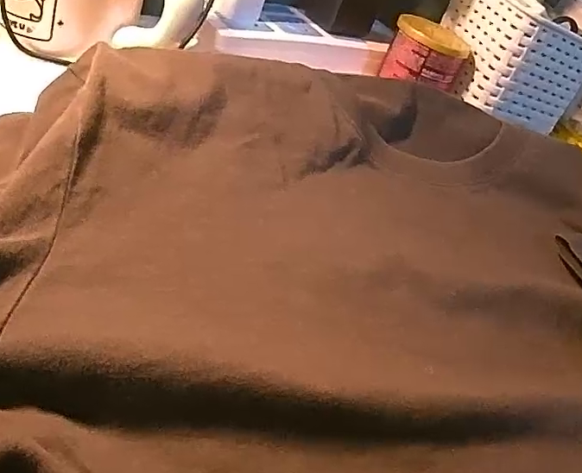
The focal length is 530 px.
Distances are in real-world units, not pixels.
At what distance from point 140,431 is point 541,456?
15.6cm

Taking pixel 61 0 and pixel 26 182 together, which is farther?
pixel 61 0

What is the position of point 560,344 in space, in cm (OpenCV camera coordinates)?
(13.5, 4.8, 23.6)

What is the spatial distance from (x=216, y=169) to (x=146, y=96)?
4.5cm

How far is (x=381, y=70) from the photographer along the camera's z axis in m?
0.386

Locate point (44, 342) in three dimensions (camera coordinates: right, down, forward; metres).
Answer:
(-0.069, 0.028, 0.136)

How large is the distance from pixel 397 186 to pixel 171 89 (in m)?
0.131

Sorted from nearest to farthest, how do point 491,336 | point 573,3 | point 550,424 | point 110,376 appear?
point 110,376 → point 550,424 → point 491,336 → point 573,3

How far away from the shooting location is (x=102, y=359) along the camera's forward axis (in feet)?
0.460

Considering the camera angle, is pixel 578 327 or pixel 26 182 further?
pixel 578 327

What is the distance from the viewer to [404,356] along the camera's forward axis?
0.628 feet

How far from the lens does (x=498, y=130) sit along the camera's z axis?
34.3 cm

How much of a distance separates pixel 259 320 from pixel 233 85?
13.4 centimetres

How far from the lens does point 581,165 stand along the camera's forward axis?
36.7 centimetres

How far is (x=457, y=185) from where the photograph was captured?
31.6 centimetres

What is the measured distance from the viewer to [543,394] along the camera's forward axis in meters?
0.205

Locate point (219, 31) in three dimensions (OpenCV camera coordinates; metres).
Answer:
(-0.043, -0.134, 0.324)

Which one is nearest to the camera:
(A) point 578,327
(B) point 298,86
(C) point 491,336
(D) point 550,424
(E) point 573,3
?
(D) point 550,424

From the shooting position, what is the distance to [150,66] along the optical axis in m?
0.231

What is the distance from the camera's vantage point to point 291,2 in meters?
0.390

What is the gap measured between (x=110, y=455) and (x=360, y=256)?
5.38 inches

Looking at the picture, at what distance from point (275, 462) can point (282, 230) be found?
0.102 m

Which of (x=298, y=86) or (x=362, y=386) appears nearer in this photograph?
(x=362, y=386)
